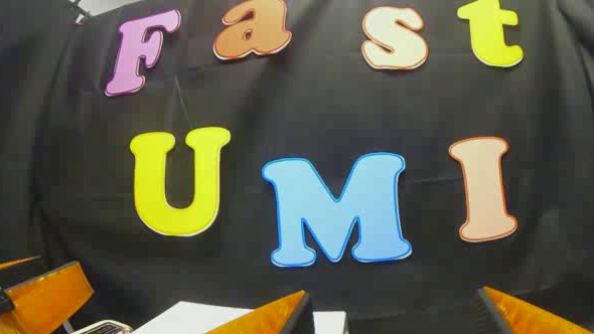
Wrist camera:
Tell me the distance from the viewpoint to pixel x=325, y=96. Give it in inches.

30.2in

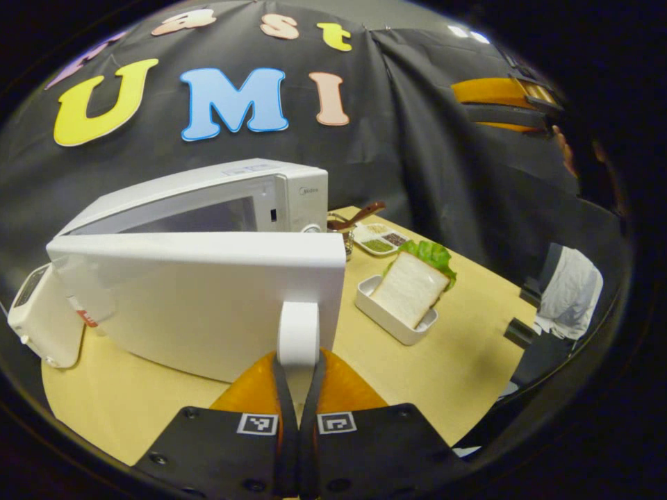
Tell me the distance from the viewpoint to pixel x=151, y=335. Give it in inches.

6.5in

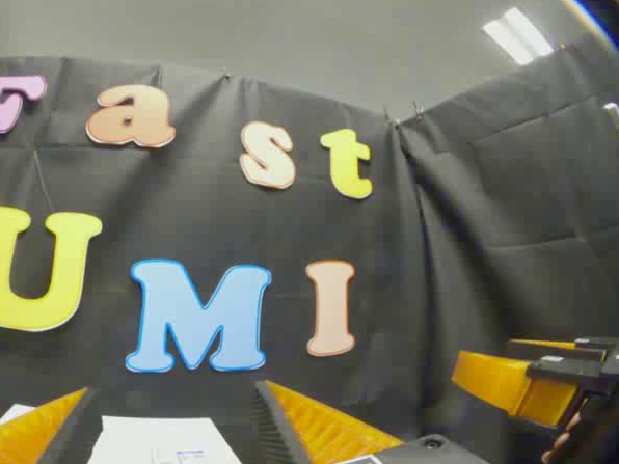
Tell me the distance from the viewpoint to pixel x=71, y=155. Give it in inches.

27.1in

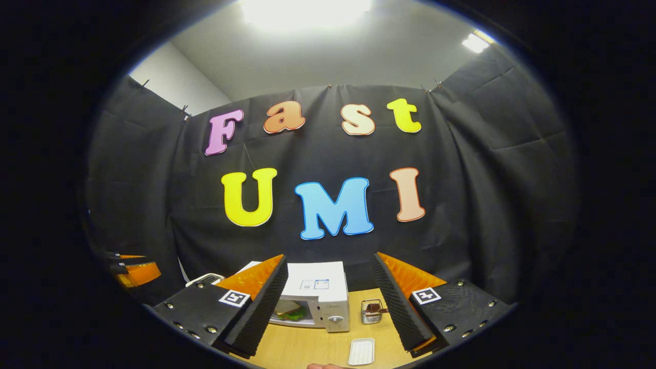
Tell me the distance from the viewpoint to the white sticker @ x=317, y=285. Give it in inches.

16.1in

